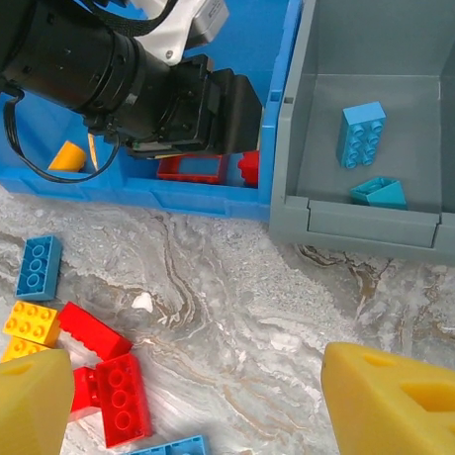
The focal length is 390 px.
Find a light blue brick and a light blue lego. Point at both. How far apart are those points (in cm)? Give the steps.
Light blue brick: pixel (381, 192), depth ≈ 32.9 cm
Light blue lego: pixel (363, 121), depth ≈ 33.0 cm
Difference across the image ≈ 6.3 cm
Depth difference = 33.0 − 32.9 = 0.1 cm
Distance = √(difference across the image² + depth difference²) = √(6.3² + 0.1²) = 6.3 cm
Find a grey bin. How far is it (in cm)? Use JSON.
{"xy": [418, 46], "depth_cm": 39.4}
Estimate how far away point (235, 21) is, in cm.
43.5
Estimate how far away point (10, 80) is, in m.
0.201
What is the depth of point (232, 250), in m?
0.370
